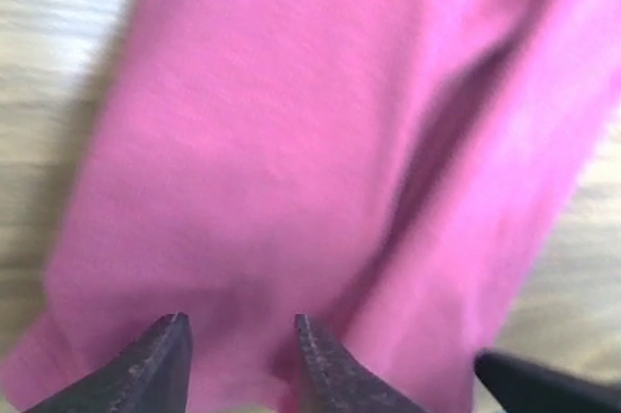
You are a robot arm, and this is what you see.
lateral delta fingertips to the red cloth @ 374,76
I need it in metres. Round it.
right by 0.04 m

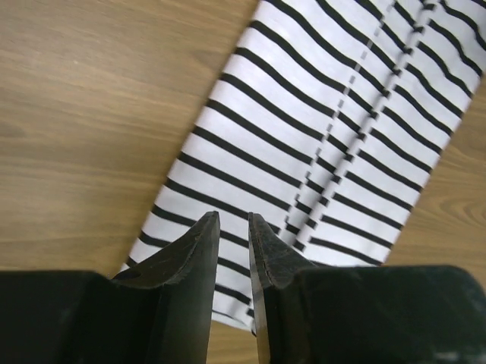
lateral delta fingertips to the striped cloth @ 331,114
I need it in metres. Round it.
right by 0.07 m

